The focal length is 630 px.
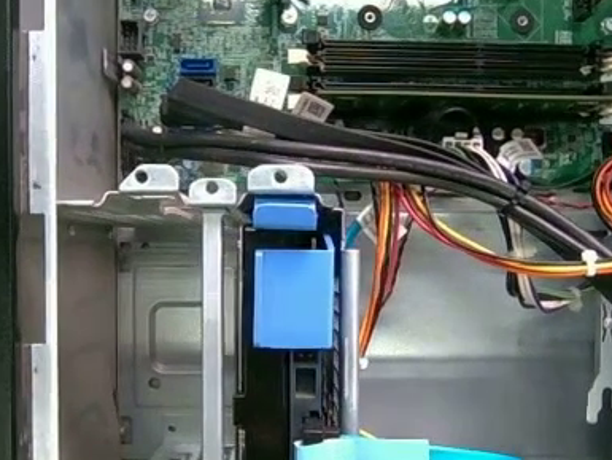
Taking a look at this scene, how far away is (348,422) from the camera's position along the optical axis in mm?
173

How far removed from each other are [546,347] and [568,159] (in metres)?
0.10

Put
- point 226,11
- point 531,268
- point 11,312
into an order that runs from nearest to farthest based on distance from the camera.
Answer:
point 11,312 → point 531,268 → point 226,11

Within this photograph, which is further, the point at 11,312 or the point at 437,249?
the point at 437,249

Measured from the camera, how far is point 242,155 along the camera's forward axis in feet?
0.78

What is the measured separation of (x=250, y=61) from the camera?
308mm

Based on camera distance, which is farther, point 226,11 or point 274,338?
point 226,11

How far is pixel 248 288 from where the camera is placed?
0.17 m

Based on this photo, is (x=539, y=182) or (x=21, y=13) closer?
(x=21, y=13)

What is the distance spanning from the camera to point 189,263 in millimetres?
316

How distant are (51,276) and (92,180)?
12.1cm

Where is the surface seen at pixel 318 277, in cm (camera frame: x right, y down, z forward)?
(0.3, 1.3, 16.5)

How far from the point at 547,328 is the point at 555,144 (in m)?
0.09

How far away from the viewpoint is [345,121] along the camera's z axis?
0.30 m

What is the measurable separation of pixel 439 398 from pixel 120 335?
16.7cm

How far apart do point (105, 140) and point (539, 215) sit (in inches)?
7.49

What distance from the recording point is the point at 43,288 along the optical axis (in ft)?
0.50

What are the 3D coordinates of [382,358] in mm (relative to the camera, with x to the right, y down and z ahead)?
(39, 66, 321)

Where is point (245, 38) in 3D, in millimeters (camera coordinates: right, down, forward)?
(-29, -91, 309)

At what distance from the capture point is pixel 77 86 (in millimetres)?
248

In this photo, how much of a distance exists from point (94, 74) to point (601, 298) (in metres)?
0.23

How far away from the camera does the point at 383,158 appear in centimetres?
24.0

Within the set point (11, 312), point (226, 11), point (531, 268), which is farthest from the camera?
point (226, 11)
